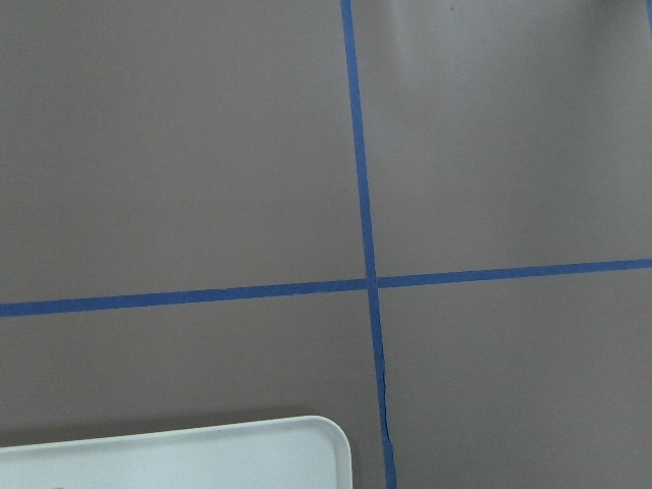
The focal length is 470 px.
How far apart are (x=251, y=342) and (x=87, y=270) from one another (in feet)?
0.471

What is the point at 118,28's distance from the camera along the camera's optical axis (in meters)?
0.411

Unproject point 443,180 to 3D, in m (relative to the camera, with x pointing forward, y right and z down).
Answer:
(0.470, 0.116, -0.066)

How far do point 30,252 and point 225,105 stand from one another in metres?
0.200

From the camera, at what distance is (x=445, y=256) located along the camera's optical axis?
1.506ft

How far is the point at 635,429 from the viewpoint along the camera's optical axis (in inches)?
19.10

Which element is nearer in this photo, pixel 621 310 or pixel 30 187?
pixel 30 187

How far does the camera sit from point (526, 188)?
1.617ft

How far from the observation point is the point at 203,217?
406 millimetres

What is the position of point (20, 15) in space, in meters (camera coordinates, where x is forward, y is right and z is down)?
(0.392, -0.255, -0.193)

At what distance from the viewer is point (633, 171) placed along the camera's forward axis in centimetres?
53.3

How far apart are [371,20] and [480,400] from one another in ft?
1.266

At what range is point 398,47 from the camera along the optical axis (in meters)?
0.478

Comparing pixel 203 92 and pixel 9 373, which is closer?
pixel 9 373

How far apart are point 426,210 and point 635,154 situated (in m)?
0.275

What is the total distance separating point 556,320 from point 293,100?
340 millimetres

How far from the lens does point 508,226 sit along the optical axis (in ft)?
1.579

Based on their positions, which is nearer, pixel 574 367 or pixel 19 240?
pixel 19 240

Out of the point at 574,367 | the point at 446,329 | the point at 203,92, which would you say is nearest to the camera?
the point at 203,92

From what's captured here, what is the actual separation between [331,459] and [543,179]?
351 millimetres

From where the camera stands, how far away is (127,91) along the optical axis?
15.94 inches

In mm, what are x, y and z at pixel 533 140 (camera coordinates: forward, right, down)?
(504, 220, -114)

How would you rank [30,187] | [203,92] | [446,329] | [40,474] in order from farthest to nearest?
[446,329], [203,92], [30,187], [40,474]
